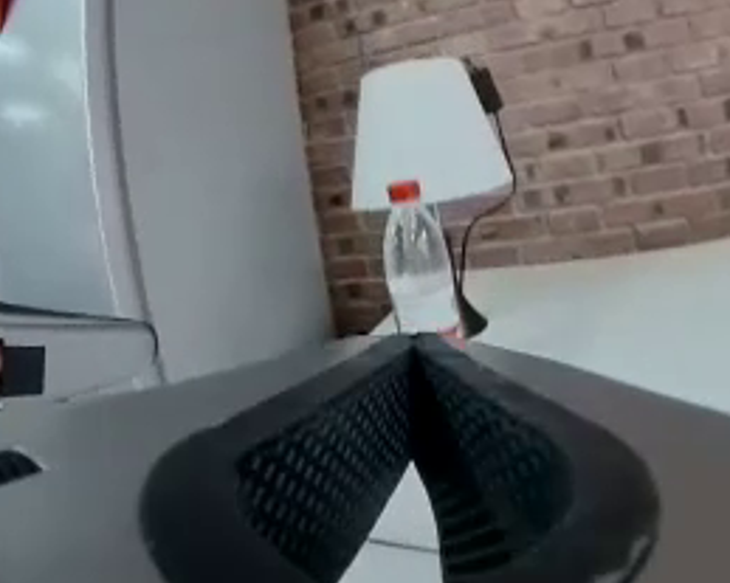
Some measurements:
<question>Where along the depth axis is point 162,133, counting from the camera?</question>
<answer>57.4 cm</answer>
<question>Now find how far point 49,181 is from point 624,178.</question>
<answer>98.5 cm</answer>
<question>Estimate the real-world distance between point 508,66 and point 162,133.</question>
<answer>66.4 cm</answer>
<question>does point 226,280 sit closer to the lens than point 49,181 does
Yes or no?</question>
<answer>no</answer>
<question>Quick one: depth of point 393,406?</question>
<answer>10.9 cm</answer>
